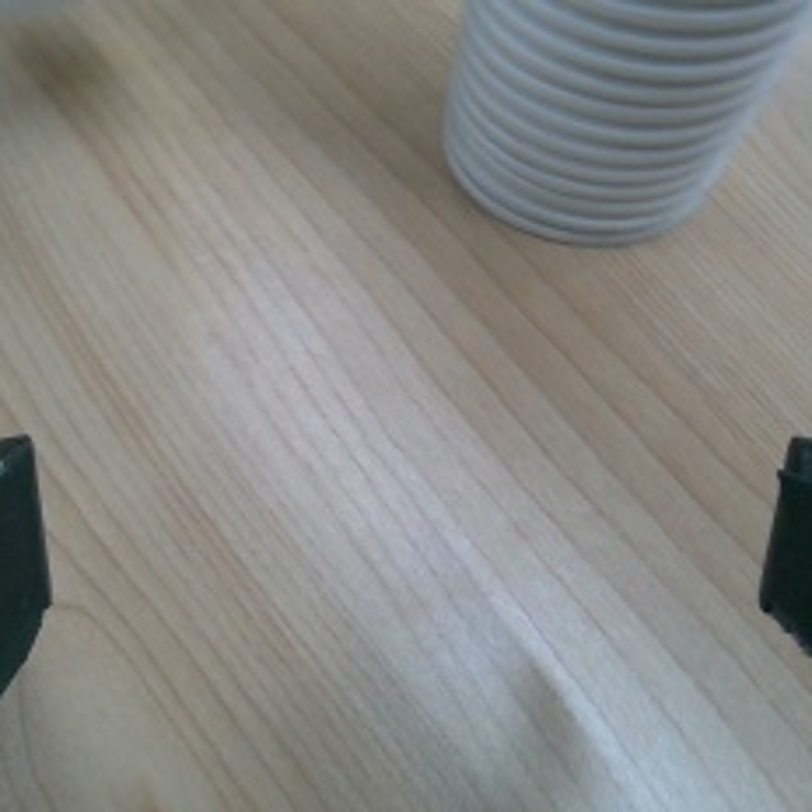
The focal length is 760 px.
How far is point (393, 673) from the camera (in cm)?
13.8
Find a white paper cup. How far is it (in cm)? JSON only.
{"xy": [607, 89], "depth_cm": 15.2}
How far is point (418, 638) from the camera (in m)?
0.14
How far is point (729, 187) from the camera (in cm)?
20.1
